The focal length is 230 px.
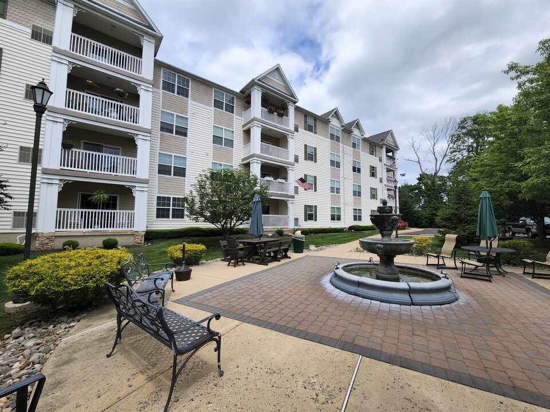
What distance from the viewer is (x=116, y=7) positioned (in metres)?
13.9

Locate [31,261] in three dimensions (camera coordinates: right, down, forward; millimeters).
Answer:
(-4492, 1032, 4199)

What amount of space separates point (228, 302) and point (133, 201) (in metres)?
12.7

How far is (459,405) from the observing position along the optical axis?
2.23m

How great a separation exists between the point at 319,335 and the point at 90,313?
448 centimetres

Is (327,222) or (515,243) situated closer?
(515,243)

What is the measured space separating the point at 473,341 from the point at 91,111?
57.5ft

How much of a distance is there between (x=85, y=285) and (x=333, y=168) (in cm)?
2512

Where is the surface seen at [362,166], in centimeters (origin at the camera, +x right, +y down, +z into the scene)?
(1163, -527, 3006)

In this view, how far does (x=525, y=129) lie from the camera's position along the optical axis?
11531 millimetres

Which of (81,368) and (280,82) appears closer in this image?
(81,368)

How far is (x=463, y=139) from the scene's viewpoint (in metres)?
30.3

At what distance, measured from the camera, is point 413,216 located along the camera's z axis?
40.4 metres

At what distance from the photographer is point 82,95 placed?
12453 mm

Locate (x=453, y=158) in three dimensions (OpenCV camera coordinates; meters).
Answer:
(23.62, -6.33, 30.09)

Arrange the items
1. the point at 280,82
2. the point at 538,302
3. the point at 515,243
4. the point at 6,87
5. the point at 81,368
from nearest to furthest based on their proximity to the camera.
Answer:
the point at 81,368 < the point at 538,302 < the point at 515,243 < the point at 6,87 < the point at 280,82

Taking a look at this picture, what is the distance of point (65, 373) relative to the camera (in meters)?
2.72

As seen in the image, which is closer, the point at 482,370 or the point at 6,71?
the point at 482,370

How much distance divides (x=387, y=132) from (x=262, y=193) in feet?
96.3

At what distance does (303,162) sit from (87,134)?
56.4 ft

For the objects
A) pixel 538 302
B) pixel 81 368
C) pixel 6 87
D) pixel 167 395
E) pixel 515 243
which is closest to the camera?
pixel 167 395

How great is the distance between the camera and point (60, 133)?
1144 cm

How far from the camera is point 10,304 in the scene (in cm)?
448
